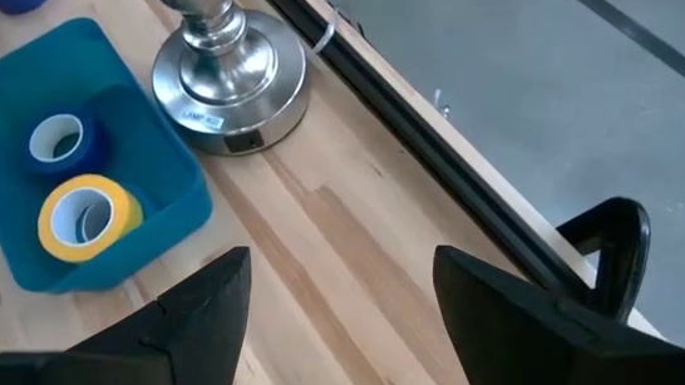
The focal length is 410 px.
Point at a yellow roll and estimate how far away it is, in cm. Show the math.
Pixel: (89, 191)
Endpoints: (43, 244), (123, 188)
Size in the image = sqrt((123 - 43)^2 + (244 - 188)^2) = 98 px
Actual size ≈ 6.2 cm
Distance from the camera = focal length * actual size / size in the image = 410 * 6.2 / 98 = 25.9 cm
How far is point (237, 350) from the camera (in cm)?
9.5
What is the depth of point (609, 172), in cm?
120.2
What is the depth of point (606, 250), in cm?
26.8
